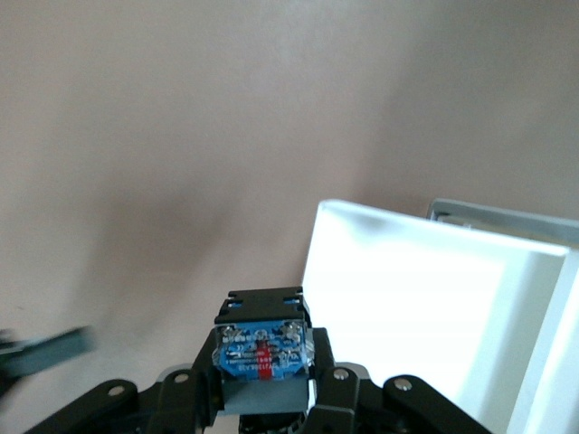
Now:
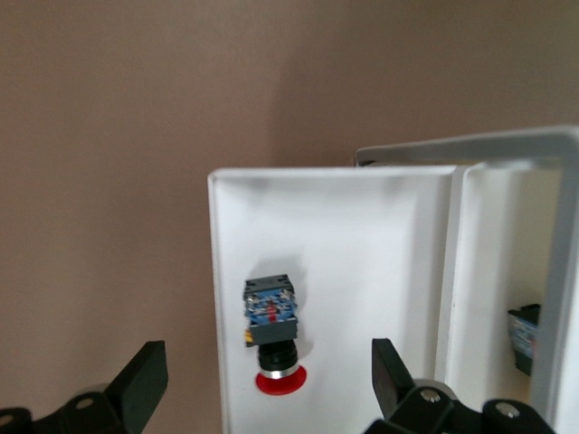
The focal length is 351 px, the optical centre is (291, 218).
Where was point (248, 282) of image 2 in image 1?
moved
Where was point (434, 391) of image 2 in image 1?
on the gripper
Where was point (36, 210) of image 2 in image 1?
[127, 187]
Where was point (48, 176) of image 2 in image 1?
[146, 159]
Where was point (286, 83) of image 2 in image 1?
[383, 120]
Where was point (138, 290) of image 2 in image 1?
[198, 282]
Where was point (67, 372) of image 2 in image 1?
[113, 343]
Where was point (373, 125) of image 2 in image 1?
[456, 176]
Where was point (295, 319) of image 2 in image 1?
moved
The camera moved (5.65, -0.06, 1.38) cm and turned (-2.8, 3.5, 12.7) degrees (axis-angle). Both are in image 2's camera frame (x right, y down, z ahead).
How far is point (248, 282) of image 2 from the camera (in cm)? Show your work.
Match in image 1: it moved, so can't triangulate
Estimated depth ≈ 24.2 cm
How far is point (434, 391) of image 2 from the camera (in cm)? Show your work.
Match in image 1: it moves with the camera, so can't triangulate
Estimated depth ≈ 10.4 cm
